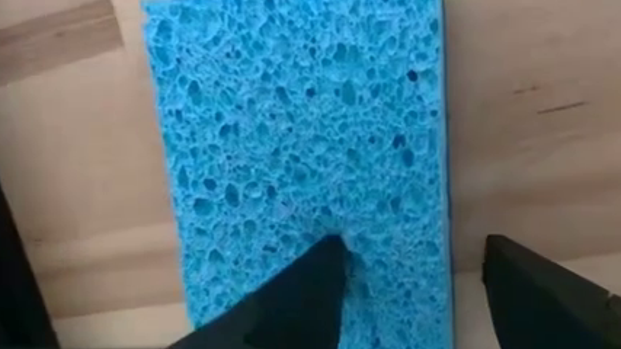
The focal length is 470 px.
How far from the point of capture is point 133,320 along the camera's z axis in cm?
13.8

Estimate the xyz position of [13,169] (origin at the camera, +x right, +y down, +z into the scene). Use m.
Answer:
(-0.081, -0.001, 0.141)

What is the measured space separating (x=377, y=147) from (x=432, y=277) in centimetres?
2.9

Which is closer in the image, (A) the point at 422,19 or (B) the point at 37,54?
(A) the point at 422,19

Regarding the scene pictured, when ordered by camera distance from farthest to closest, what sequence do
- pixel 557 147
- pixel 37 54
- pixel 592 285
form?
pixel 37 54, pixel 557 147, pixel 592 285

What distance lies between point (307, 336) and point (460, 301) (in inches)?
1.95

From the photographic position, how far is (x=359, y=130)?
93 millimetres

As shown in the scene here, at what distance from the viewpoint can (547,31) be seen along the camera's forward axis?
0.090 m

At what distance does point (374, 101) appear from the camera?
91 mm

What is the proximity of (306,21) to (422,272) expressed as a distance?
5.5 centimetres

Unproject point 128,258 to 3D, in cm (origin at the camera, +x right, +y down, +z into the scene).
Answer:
(-4.8, 2.3, 13.5)

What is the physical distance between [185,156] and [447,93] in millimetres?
58

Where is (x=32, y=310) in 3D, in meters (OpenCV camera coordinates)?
(-0.080, 0.040, 0.147)

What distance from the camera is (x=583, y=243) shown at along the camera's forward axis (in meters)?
0.095

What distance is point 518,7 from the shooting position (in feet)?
0.298

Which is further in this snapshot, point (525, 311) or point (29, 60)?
point (29, 60)

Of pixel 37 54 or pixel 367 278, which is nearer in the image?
pixel 367 278

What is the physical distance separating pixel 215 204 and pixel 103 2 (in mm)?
59

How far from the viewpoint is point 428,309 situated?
0.316ft

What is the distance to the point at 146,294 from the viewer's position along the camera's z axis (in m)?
0.135

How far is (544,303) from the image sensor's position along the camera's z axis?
72mm

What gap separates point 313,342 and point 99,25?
0.095 m

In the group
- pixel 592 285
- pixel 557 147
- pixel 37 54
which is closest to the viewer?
pixel 592 285
